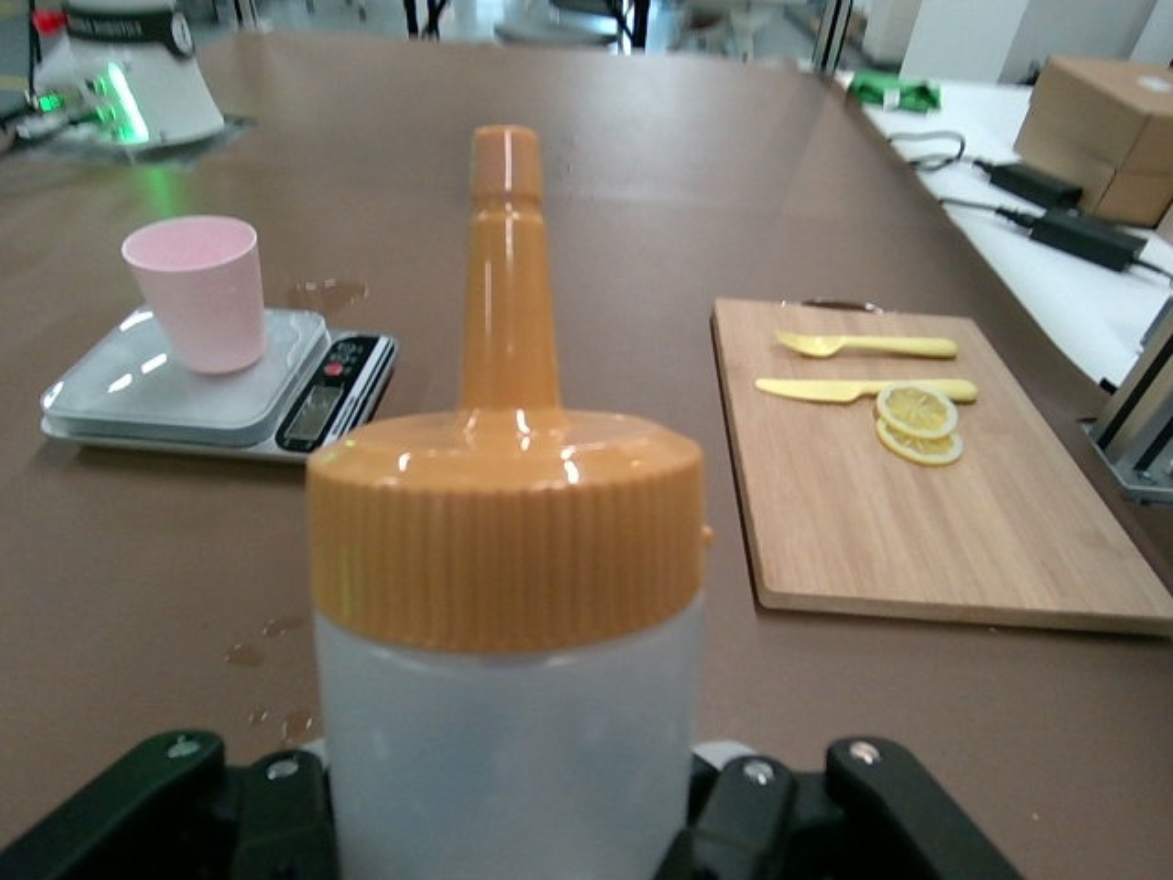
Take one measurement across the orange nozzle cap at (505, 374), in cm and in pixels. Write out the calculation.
True span ≈ 7.1 cm
Opposite edges: (505, 127), (505, 651)
Span in the image = 651 − 127 = 524 px
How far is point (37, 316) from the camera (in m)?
0.58
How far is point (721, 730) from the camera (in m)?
0.34
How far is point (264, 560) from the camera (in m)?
0.41
